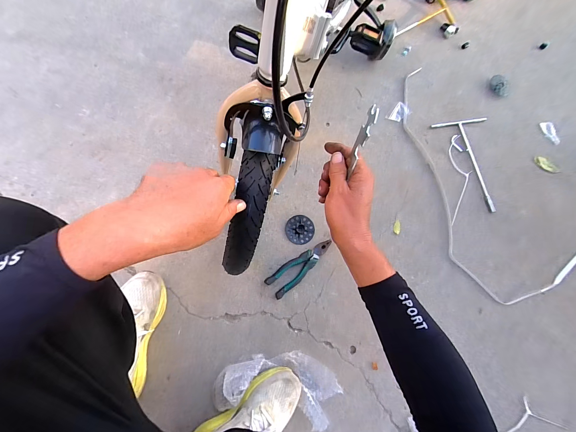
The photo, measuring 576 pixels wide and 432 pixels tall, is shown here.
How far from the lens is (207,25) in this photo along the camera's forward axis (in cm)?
77.4

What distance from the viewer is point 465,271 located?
0.692 metres

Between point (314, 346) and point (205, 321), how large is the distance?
26.4cm

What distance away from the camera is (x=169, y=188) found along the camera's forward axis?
241 millimetres

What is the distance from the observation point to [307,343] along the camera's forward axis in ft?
2.036

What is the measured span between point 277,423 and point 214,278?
0.328m

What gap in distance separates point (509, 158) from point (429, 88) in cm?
29.9

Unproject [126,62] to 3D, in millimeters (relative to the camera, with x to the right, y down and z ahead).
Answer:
(-454, -430, 732)

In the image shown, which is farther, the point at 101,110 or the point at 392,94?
the point at 392,94

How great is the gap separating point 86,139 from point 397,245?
2.806 ft

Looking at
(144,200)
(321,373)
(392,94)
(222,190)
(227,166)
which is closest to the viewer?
(144,200)

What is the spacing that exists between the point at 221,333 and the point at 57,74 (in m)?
0.811

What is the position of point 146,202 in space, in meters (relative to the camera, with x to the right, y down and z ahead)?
(-0.121, -0.011, 0.223)

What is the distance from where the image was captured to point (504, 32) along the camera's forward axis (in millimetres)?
818

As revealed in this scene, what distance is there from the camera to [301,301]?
0.641 metres

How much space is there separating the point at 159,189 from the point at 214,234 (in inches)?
2.67

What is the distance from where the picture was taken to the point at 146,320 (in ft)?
1.798

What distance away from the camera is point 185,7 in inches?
31.16

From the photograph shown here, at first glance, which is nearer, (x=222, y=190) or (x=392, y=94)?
(x=222, y=190)

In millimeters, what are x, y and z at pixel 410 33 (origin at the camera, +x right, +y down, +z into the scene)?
(383, -569, 813)

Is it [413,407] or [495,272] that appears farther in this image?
[495,272]

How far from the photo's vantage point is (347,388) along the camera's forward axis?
0.608m

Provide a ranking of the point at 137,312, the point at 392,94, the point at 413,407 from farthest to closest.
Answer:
the point at 392,94 → the point at 137,312 → the point at 413,407
